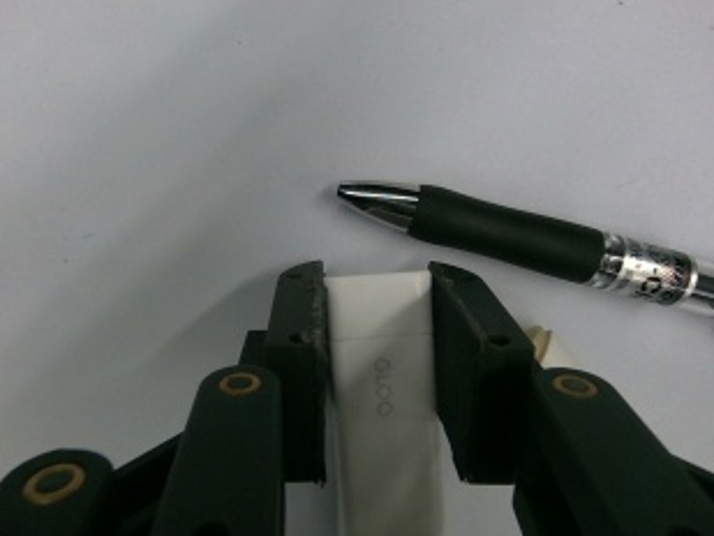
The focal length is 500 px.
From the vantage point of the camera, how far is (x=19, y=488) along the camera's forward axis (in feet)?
0.173

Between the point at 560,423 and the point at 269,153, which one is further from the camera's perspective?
the point at 269,153

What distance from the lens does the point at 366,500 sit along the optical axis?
0.091m

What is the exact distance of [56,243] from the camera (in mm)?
107

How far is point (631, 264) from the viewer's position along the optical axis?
102 millimetres

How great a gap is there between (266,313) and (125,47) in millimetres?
66

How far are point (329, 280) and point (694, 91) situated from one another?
0.092 meters

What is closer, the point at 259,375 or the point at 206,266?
the point at 259,375

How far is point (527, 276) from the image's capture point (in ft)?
0.365

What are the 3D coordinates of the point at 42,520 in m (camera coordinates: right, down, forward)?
(-0.032, 0.026, 0.049)

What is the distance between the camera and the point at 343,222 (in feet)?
0.359

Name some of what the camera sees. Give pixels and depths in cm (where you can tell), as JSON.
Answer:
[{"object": "pen", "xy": [581, 255], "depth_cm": 10.2}, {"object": "white stick", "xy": [382, 393]}]

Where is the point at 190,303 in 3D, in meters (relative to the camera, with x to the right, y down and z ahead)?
(-0.037, 0.008, 0.108)

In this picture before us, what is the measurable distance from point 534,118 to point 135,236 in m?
0.091

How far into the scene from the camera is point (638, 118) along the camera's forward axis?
0.112 meters

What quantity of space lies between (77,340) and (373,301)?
68 mm

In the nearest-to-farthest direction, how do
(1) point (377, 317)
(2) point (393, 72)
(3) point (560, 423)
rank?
(3) point (560, 423), (1) point (377, 317), (2) point (393, 72)

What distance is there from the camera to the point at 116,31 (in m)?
0.107
